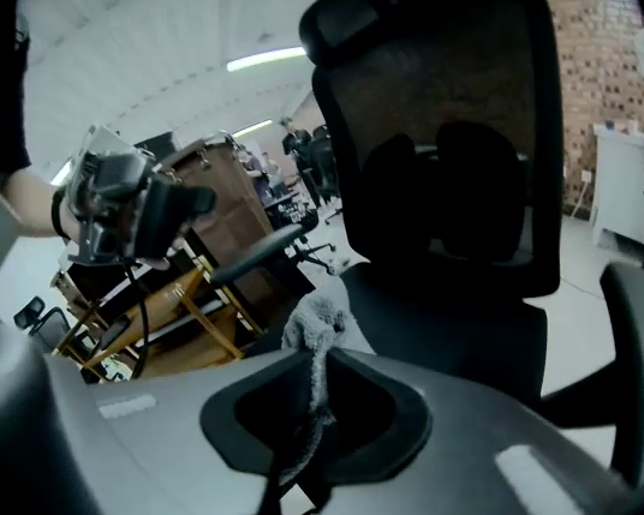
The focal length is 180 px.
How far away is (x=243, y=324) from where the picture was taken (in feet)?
2.537

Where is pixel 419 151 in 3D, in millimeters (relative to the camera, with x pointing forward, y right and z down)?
(272, 173, -188)

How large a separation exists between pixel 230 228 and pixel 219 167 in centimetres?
23.5

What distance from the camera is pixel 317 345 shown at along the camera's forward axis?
0.101 m

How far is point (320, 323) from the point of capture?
0.348ft

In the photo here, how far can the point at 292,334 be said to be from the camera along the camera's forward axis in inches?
4.29

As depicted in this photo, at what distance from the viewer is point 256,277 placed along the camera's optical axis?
79.9cm

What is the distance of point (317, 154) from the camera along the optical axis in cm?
191.0

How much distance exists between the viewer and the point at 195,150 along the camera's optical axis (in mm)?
491

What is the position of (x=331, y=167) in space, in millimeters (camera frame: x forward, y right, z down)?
(1984, 104, -1050)

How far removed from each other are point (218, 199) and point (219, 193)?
0.023m

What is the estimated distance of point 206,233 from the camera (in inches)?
24.29

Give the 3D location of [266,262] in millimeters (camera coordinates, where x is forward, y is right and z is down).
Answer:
(408, -129, 11)

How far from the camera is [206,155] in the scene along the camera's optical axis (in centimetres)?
52.3
